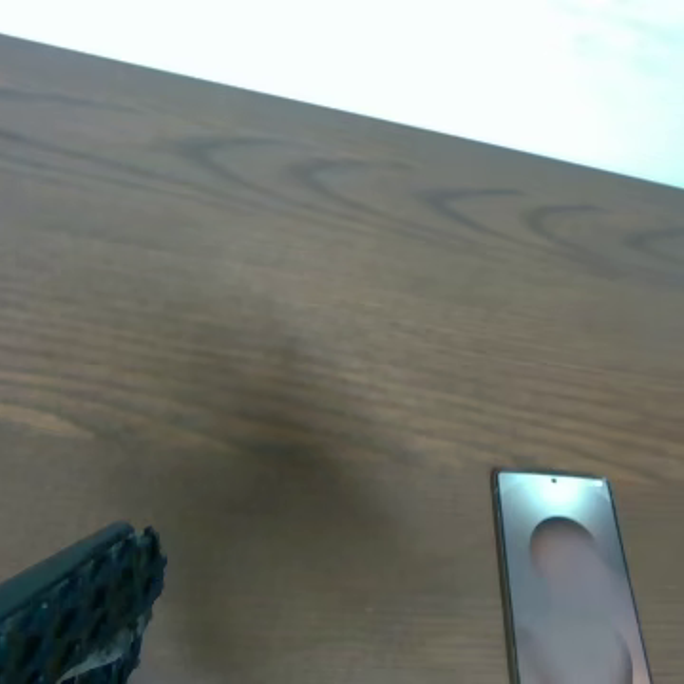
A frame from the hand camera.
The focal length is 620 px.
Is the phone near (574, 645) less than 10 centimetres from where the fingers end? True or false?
False
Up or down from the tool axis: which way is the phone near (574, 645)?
Down
